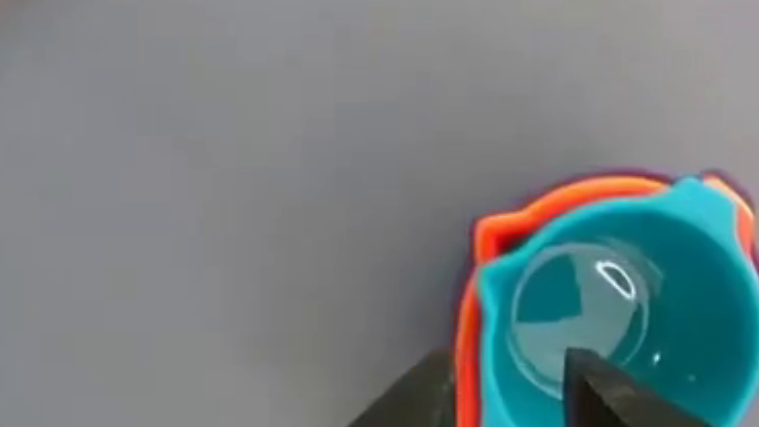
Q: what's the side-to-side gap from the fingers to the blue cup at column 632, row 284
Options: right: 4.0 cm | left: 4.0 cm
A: right: 4.0 cm
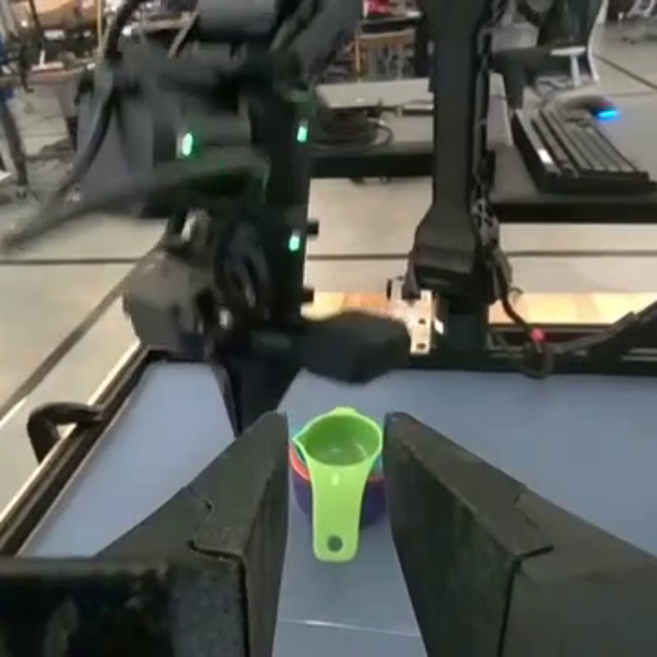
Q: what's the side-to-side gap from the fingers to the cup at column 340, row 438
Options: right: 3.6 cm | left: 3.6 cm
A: right: 3.6 cm
